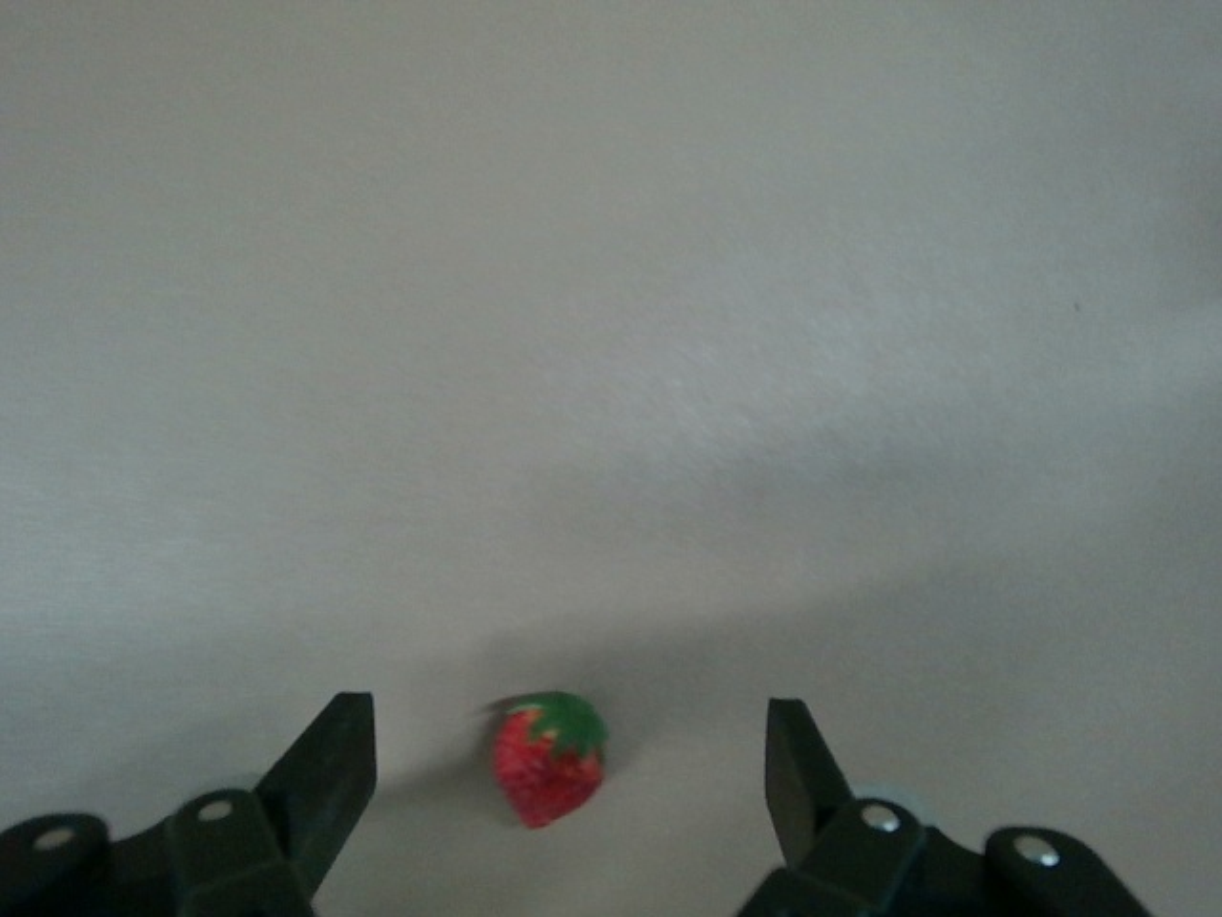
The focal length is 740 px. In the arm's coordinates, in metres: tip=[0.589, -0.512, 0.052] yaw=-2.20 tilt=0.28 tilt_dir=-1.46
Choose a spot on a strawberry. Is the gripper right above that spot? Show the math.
Strawberry: at (548, 757)
Where the gripper would land: (551, 710)
Gap right in the image ≈ -0.002 m
Gap up in the image ≈ -0.011 m
Image right, in the arm's axes = (cos(yaw), sin(yaw)) = (cos(-2.20), sin(-2.20)) = (-0.589, -0.808)
Image up, in the arm's axes = (-sin(yaw), cos(yaw)) = (0.808, -0.589)
Move = gap right × image right + gap up × image up = -0.002 × (-0.589, -0.808) + (-0.011) × (0.808, -0.589) = (-0.008, 0.008) m
Target = tip + move = (0.589, -0.512) + (-0.008, 0.008) = (0.581, -0.504) m
Length of the move = √((-0.008)² + 0.008²) = 0.011 m
Lined up (within 0.02 m)? 0.011 < 0.02, so yes
